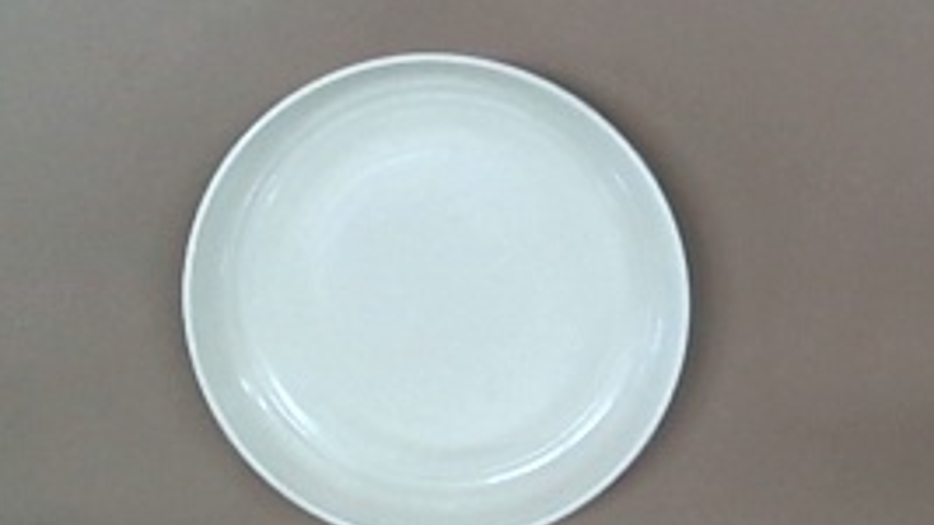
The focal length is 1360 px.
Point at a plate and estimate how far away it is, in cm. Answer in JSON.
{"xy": [435, 267], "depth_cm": 55.1}
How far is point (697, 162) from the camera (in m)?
0.547
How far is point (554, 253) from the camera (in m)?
0.548
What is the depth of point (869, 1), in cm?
53.5
